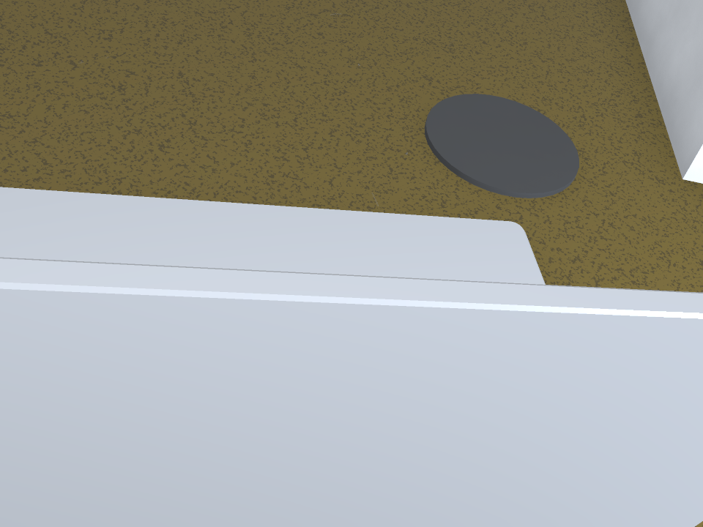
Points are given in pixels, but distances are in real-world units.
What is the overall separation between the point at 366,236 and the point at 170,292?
31.0 centimetres

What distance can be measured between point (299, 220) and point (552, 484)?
0.23m

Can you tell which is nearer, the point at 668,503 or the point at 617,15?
the point at 668,503

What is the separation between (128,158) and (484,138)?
0.744ft

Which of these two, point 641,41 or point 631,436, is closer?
point 631,436

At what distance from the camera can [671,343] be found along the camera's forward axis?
0.25m

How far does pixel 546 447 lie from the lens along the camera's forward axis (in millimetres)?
298

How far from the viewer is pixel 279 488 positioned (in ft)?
1.00

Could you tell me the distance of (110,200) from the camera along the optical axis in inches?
19.35

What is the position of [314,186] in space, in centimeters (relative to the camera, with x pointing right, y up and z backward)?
(-2.1, 4.5, -55.4)

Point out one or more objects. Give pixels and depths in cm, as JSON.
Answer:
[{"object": "coaster", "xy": [501, 146], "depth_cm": 61.6}]

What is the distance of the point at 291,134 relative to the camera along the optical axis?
0.58 metres

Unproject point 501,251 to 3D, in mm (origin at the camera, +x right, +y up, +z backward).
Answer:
(83, 7, -529)

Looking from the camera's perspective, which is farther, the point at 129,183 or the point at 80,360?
the point at 129,183

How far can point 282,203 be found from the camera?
1.761 ft

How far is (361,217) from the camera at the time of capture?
20.64 inches

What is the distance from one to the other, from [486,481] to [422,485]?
0.070ft

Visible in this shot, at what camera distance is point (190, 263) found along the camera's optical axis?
0.47 metres
